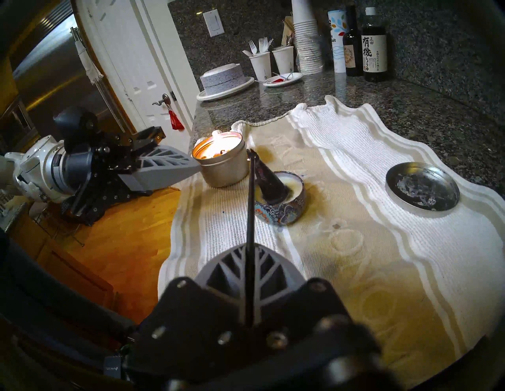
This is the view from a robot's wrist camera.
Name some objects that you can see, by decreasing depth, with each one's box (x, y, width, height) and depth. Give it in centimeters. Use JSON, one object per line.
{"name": "white plastic fork", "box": [259, 37, 9, 16], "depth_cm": 81.0}
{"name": "white plate", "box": [196, 77, 59, 24], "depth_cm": 76.0}
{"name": "white paper cup", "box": [250, 51, 22, 30], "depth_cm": 73.6}
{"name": "white paper cup", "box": [272, 46, 22, 28], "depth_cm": 71.9}
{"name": "white plate", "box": [263, 73, 41, 14], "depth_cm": 67.7}
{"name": "white paper cup", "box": [292, 0, 23, 23], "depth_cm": 55.7}
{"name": "dark glass bottle", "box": [343, 5, 20, 71], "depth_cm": 48.4}
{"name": "dark glass bottle", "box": [361, 7, 27, 75], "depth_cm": 41.9}
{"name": "patterned candle bowl", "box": [255, 171, 51, 55], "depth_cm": 18.8}
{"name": "dark glass bottle", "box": [247, 149, 43, 56], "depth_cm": 18.5}
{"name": "round metal lid", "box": [386, 162, 74, 55], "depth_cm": 18.3}
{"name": "white beige towel", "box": [158, 96, 347, 291], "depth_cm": 11.8}

